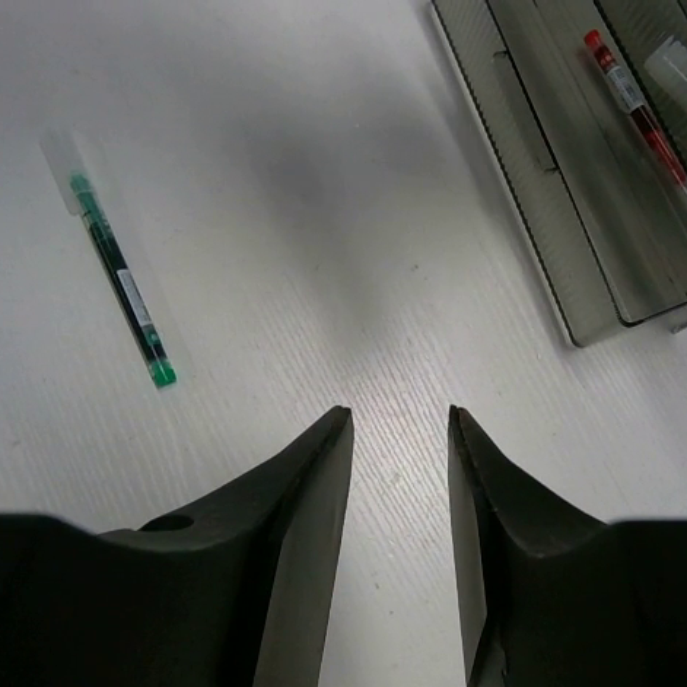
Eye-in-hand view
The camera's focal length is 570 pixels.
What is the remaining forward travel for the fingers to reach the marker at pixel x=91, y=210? 14.7 cm
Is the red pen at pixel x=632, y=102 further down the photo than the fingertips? no
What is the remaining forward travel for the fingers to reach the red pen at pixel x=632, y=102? 26.3 cm
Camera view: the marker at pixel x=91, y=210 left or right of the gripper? left
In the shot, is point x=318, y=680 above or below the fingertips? below
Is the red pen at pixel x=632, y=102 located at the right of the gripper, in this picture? yes
